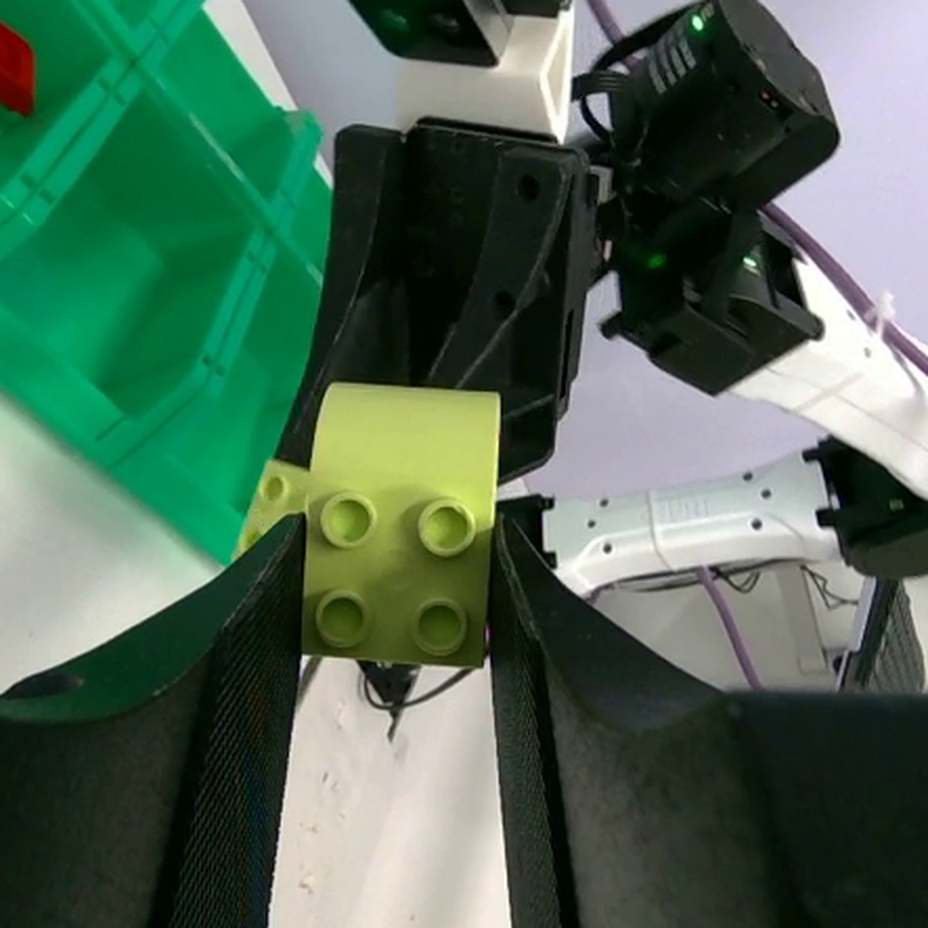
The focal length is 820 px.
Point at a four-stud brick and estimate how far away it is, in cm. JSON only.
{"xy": [401, 554], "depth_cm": 13.4}
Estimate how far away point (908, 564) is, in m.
0.508
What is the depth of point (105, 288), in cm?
48.8
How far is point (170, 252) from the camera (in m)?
0.530
